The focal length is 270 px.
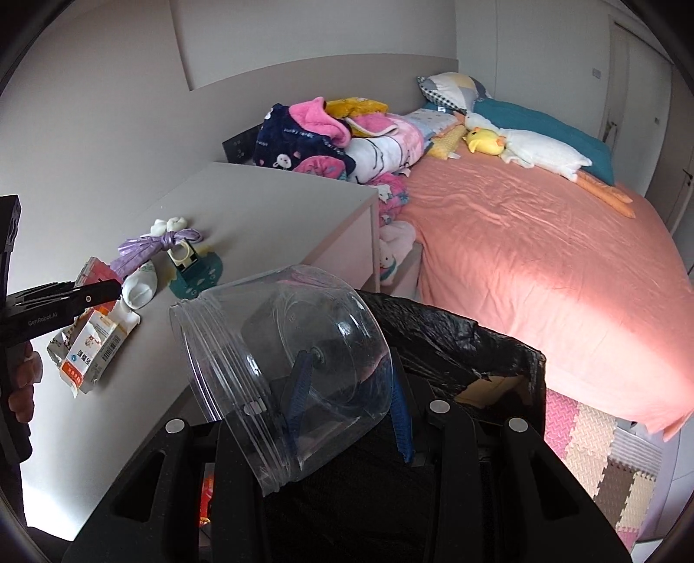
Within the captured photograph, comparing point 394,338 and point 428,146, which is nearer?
point 394,338

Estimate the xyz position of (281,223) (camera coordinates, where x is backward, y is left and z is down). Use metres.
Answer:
(-0.358, 0.092, -0.095)

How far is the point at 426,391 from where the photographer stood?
3.53 inches

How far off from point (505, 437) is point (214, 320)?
0.110 m

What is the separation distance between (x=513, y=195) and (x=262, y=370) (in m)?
1.117

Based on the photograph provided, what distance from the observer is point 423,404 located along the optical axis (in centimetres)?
8.3

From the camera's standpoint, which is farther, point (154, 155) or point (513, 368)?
point (154, 155)

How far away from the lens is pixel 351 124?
0.697 m

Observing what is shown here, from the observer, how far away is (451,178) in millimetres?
927

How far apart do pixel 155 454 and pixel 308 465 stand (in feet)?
0.185

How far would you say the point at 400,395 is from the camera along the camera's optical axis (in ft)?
0.291

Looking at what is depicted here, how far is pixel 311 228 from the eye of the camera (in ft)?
1.128

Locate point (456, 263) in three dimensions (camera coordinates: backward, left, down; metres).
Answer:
(-0.738, -0.325, -0.082)

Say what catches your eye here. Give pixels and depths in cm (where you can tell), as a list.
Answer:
- black bag (469,341): 33.5 cm
- clear plastic jar (286,368)
- pink sheet (541,259): 65.0 cm
- plush duck (485,141): 104.6 cm

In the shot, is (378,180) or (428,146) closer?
(378,180)

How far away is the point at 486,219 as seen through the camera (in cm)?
76.7

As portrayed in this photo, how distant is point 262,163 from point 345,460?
71.6 cm

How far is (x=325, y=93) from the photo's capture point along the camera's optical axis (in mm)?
792
